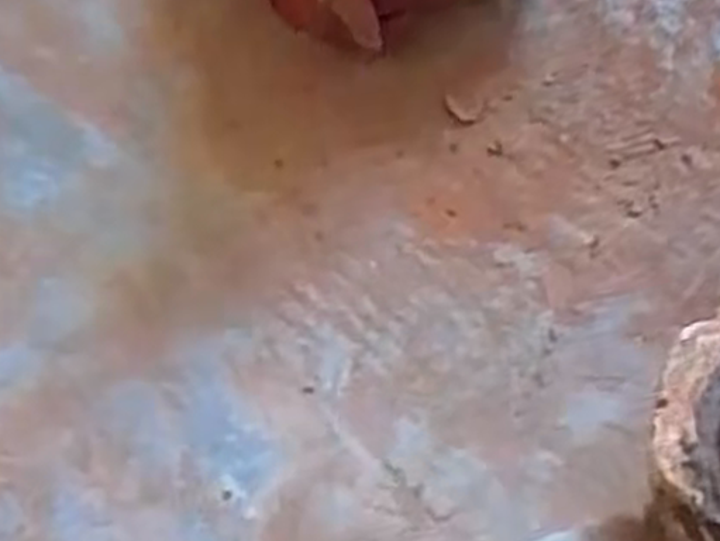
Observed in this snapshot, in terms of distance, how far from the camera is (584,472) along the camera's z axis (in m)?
0.488

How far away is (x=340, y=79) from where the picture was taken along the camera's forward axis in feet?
1.934

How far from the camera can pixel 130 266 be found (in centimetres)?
53.5

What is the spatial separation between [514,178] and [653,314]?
0.094m

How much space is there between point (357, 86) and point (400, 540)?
23.7 centimetres

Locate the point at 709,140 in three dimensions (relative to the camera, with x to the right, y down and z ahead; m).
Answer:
(0.173, -0.065, 0.568)

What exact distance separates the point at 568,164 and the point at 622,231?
44mm

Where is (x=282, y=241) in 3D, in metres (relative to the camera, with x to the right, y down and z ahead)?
(-0.038, -0.014, 0.541)

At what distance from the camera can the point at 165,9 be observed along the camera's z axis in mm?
595

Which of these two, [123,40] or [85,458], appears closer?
[85,458]

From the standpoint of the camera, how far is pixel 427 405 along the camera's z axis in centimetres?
50.2

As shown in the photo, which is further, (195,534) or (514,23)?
(514,23)

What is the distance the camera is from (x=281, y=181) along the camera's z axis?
0.554 metres

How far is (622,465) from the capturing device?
19.22 inches

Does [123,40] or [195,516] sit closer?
[195,516]

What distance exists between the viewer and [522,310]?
0.527 meters

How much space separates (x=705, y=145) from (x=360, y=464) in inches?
9.39

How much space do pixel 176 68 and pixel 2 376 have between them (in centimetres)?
19.0

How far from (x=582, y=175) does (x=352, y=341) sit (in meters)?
0.144

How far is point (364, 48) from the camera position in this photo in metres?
0.594

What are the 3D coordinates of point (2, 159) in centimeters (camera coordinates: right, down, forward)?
(-18.4, -5.7, 56.9)
